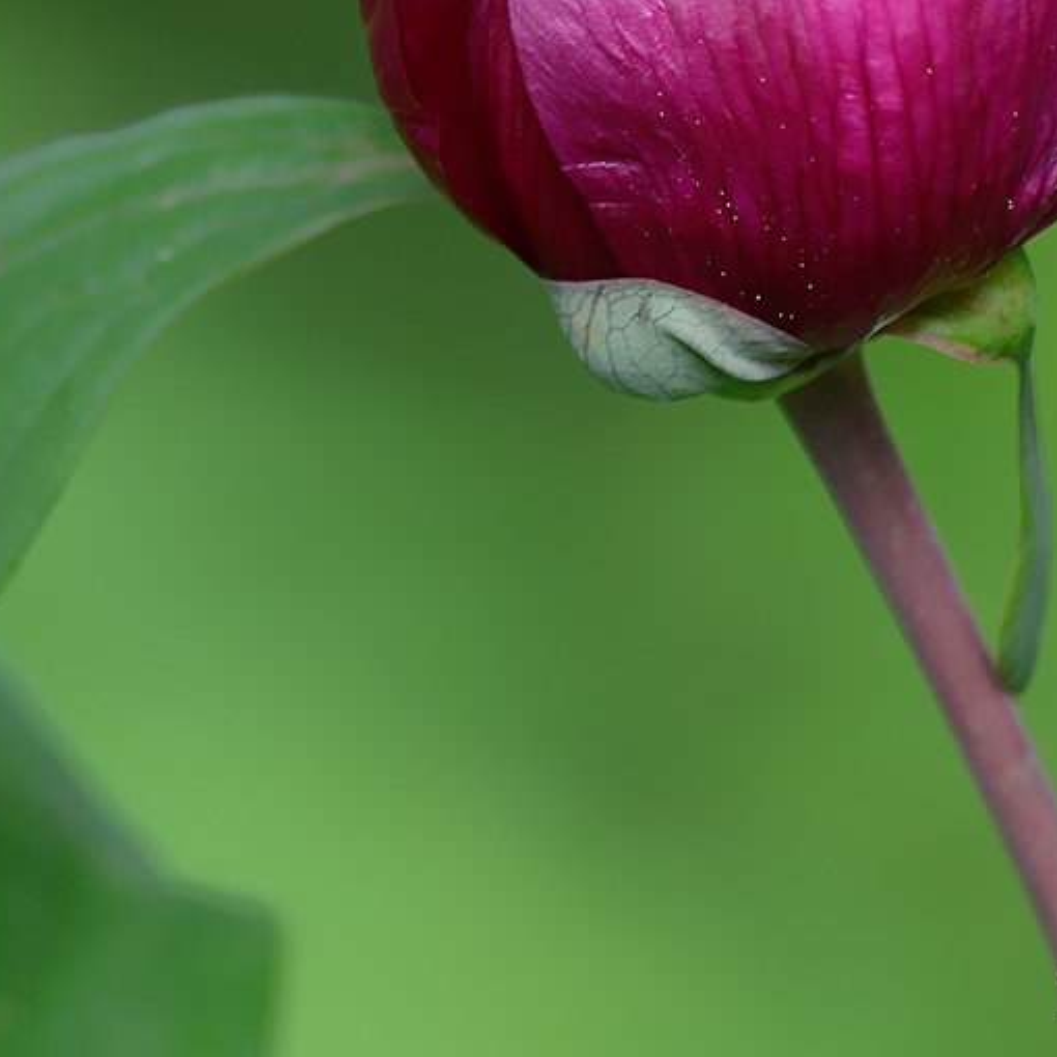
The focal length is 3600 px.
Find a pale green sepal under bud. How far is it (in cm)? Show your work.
Location: (1002, 338)
Endpoints: (981, 280), (1020, 693)
Size in pixels = √((1020 − 981)² + (693 − 280)²) = 415 px
Actual size ≈ 2.9 cm
Distance from the camera = focal length × actual size ÷ size in pixels = 3600 × 2.9 ÷ 415 = 25.2 cm
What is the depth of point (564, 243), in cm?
26.2
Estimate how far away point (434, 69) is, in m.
0.267
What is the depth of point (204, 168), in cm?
28.7
